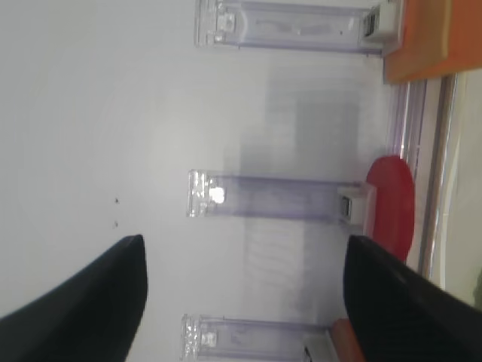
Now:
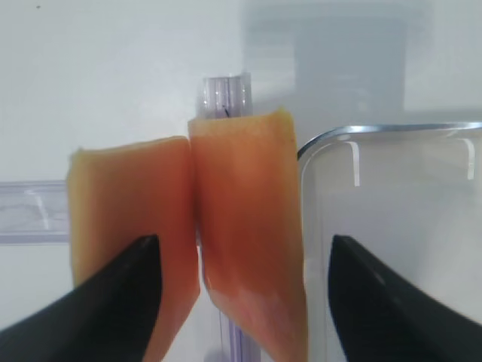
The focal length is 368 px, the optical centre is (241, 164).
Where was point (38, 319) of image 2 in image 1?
on the gripper
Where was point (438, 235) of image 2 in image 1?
out of view
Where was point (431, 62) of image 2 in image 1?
out of view
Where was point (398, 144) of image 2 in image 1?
out of view
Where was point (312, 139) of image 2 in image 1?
out of view
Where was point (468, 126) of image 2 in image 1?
out of view
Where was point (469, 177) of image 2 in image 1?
out of view
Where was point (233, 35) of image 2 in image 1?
out of view
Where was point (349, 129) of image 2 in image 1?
out of view
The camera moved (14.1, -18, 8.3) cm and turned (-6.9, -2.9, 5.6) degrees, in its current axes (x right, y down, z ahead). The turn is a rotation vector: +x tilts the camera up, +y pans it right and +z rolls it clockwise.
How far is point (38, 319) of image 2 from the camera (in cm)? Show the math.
In image 1: it moves with the camera, so can't triangulate
Estimated depth ≈ 7.2 cm
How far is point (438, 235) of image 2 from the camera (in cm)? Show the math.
In image 1: out of view, so can't triangulate
Estimated depth ≈ 19.8 cm
